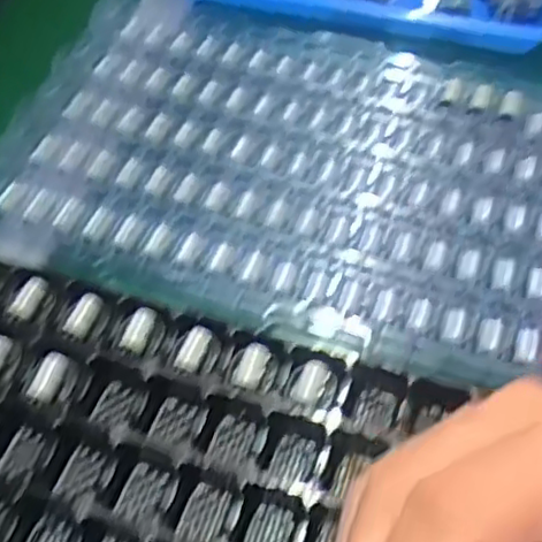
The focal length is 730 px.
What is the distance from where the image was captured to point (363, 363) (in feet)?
1.225

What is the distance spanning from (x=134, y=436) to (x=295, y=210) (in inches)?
6.68

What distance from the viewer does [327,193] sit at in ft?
1.482

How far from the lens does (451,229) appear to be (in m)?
0.433

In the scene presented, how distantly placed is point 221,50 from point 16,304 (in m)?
0.236

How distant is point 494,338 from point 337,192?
0.424 ft

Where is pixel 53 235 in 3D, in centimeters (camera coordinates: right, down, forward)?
(-13.0, -2.1, 44.1)

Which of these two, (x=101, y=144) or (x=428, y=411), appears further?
(x=101, y=144)

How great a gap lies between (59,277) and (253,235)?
11.3 cm

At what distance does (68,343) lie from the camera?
15.37 inches

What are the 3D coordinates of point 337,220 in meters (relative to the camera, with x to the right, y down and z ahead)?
(0.041, -0.031, 0.447)

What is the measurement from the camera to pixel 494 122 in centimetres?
48.2

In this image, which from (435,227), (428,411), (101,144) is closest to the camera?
(428,411)

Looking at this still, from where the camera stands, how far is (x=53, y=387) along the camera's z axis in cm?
37.8

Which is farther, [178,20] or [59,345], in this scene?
[178,20]

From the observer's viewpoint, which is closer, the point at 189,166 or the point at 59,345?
the point at 59,345

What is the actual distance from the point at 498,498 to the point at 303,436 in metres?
0.206

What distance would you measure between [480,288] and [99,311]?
21.3 cm

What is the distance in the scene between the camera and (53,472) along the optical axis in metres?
0.359

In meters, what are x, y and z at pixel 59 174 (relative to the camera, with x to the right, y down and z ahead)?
(-0.134, -0.061, 0.467)

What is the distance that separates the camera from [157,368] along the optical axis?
38.4 cm

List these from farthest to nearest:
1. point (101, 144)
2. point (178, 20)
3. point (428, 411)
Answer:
point (178, 20), point (101, 144), point (428, 411)

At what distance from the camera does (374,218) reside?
17.22 inches
